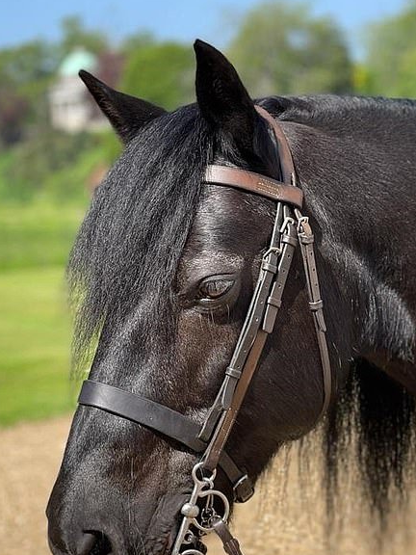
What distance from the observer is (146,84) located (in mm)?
52269

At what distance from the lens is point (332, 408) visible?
102 inches

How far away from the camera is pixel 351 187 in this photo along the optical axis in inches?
86.4

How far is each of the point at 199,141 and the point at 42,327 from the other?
17.2 m

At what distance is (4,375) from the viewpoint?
14803mm

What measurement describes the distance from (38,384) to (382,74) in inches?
1649

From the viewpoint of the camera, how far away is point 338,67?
44783 mm

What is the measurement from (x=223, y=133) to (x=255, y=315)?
0.45 m

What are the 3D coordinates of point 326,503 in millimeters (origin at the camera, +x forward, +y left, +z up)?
(2847, -389, -739)

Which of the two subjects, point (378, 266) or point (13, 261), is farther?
point (13, 261)

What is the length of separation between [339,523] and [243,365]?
1.26 m

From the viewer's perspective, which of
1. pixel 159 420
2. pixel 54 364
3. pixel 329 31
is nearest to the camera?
pixel 159 420

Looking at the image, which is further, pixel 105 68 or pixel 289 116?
pixel 105 68

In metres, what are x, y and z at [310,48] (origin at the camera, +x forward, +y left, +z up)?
(42.82, -4.92, 10.94)

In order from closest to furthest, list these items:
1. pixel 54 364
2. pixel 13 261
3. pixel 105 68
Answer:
1. pixel 54 364
2. pixel 13 261
3. pixel 105 68

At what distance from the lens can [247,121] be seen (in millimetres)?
2089

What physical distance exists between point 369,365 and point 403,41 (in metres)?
50.0

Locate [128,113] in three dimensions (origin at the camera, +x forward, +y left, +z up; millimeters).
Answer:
(2348, 208, 429)

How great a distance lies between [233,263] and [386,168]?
1.66ft

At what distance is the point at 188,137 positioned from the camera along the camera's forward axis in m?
2.14

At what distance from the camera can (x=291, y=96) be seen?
2.36 m

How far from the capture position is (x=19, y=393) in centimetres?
1377
